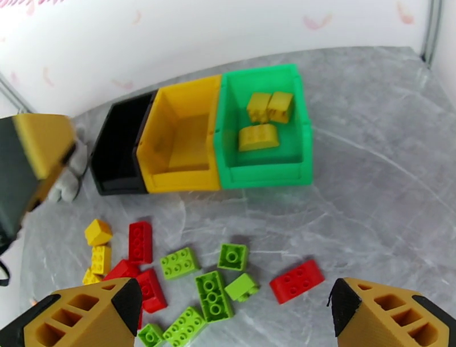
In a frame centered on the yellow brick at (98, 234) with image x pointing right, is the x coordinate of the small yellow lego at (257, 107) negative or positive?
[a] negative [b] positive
[b] positive
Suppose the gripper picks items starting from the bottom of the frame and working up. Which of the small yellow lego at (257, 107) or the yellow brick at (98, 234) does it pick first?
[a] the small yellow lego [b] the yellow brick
[b] the yellow brick
